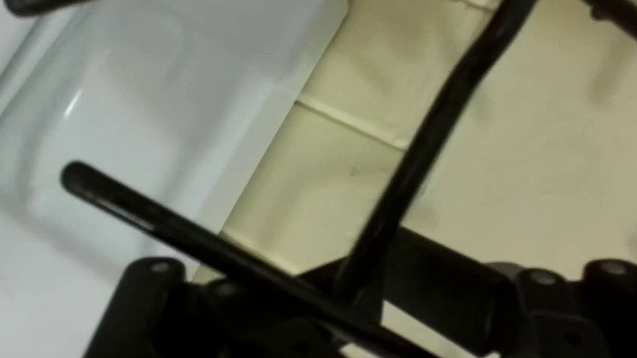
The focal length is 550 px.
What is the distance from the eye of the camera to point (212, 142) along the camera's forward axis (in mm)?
252

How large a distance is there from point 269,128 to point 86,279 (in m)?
0.112

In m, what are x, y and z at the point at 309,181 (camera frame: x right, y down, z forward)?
(-0.005, 0.001, 0.283)

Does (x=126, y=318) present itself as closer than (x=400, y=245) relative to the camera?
Yes

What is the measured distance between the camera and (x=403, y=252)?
0.488ft

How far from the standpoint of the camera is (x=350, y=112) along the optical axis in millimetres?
286

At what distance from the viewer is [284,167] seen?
287 millimetres

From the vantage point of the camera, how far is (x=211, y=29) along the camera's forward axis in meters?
0.258

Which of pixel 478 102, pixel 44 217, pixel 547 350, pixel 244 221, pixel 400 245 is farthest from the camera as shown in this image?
pixel 244 221

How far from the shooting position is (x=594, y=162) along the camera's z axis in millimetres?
247

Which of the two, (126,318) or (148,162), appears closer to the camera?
(126,318)

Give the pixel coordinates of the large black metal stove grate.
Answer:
(435, 127)

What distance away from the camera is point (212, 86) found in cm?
25.5

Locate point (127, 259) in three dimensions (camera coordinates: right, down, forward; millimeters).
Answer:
(-87, 37, 241)

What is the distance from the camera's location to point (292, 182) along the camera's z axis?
0.285 metres

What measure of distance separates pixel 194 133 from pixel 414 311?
152mm

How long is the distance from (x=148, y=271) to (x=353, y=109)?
0.581 ft

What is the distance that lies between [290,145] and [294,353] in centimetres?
20.2
